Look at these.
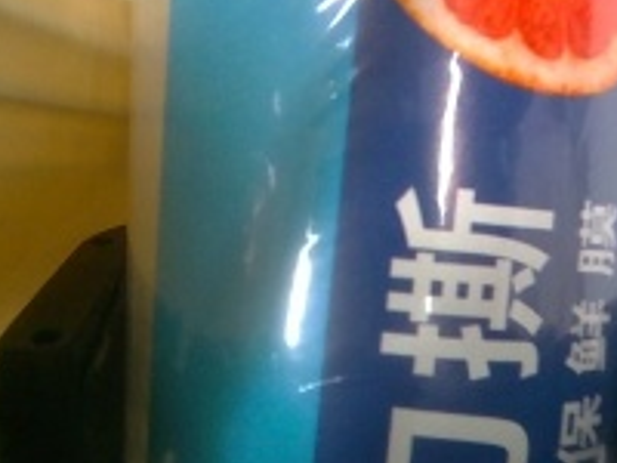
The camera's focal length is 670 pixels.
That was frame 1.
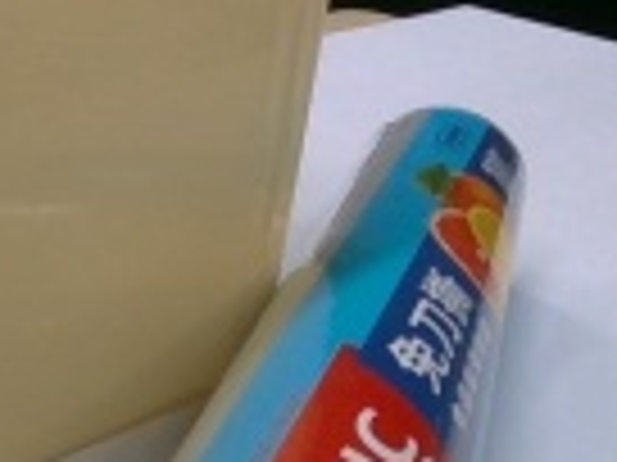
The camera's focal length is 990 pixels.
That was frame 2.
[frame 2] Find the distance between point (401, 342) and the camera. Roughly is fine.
It's roughly 217 millimeters from the lens.
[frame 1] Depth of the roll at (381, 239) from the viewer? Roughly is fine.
About 51 millimeters from the camera.
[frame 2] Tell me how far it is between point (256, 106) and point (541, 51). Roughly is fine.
roughly 469 millimeters
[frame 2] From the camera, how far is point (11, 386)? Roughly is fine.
Its depth is about 228 millimeters.
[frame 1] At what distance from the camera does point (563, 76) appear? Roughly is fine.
It's 52 millimeters away.
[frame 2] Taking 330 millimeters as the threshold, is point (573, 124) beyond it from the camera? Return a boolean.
True
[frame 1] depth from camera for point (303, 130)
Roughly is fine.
Depth: 52 millimeters.
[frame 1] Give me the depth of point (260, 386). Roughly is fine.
Looks like 55 millimeters.
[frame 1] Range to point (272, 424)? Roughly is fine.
About 54 millimeters from the camera.
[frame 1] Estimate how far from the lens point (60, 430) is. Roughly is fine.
Depth: 69 millimeters.
